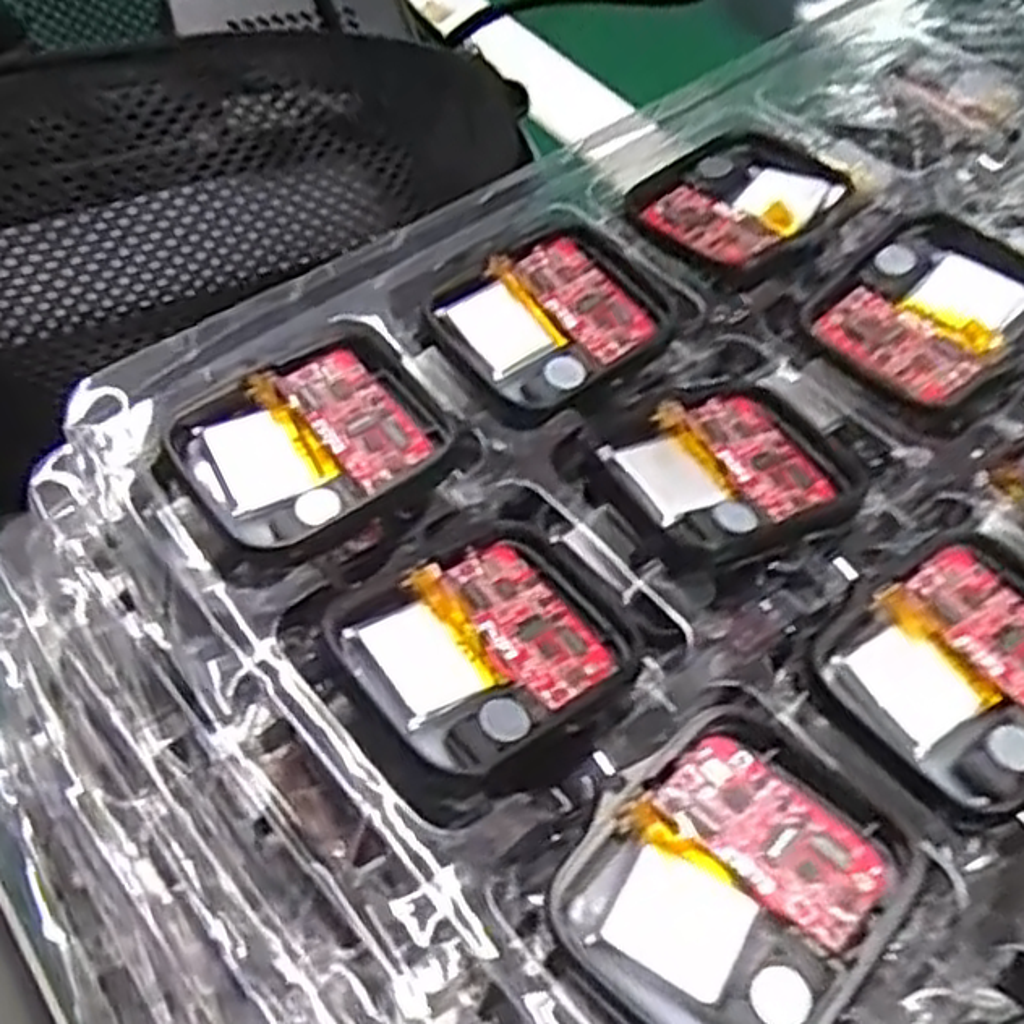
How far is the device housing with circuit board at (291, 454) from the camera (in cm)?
18.1
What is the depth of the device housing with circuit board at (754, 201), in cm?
23.0
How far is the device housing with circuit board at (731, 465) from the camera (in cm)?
18.7
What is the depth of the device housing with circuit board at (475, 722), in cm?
16.2
